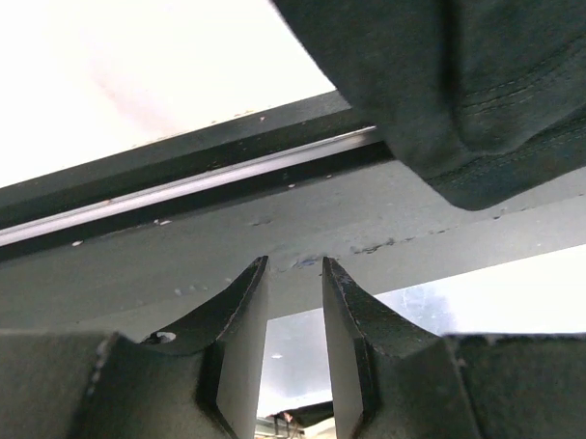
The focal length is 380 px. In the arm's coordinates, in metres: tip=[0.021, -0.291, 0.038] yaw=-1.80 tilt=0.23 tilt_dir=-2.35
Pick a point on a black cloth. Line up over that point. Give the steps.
Black cloth: pixel (477, 76)
Spot straight below the gripper: (284, 212)
Error right in the image: about 0.052 m
Error up in the image: about 0.071 m
Image right, in the arm's axes = (cos(yaw), sin(yaw)) = (cos(-1.80), sin(-1.80)) = (-0.227, -0.974)
Image up, in the arm's axes = (-sin(yaw), cos(yaw)) = (0.974, -0.227)
Move = error right * image right + error up * image up = 0.052 * (-0.227, -0.974) + 0.071 * (0.974, -0.227) = (0.057, -0.067) m
Target = tip + move = (0.021, -0.291) + (0.057, -0.067) = (0.078, -0.358) m
Length of the move = sqrt(0.057^2 + (-0.067)^2) = 0.088 m
Lined up already (within 0.02 m)? 0.088 >= 0.02, so no
